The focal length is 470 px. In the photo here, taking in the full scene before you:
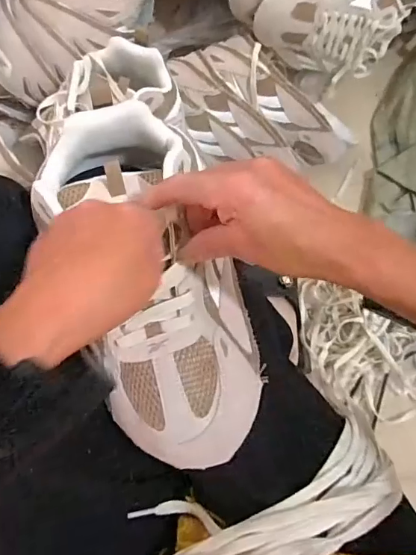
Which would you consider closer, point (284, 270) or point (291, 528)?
point (284, 270)

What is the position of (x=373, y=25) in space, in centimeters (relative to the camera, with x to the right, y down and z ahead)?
(23.1, -35.6, 62.0)

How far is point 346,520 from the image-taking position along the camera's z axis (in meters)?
0.330

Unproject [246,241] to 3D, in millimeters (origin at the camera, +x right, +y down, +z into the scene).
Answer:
(22, -23, 265)

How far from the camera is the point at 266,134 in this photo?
0.631 metres

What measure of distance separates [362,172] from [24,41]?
1.723 feet

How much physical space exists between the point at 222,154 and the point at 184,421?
422mm

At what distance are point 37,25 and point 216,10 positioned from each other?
0.306 meters

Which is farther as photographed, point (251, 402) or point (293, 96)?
point (293, 96)

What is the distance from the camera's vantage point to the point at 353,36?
0.634 m

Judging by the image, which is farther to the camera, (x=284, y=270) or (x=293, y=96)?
(x=293, y=96)

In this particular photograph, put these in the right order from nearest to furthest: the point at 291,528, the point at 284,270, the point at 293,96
the point at 284,270
the point at 291,528
the point at 293,96

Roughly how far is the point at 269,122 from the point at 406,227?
24.8 centimetres

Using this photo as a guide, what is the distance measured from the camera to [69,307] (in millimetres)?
219

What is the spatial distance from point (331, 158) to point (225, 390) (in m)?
0.455

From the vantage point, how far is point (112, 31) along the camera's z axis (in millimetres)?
607

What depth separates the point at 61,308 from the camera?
0.217 metres

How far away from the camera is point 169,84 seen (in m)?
0.514

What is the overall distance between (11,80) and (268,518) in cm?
57.4

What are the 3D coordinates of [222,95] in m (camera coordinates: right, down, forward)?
(0.020, -0.246, 0.600)

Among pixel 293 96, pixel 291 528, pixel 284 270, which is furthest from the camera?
pixel 293 96

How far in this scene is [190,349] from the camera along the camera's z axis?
1.042 feet

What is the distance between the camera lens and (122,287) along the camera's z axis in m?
0.242
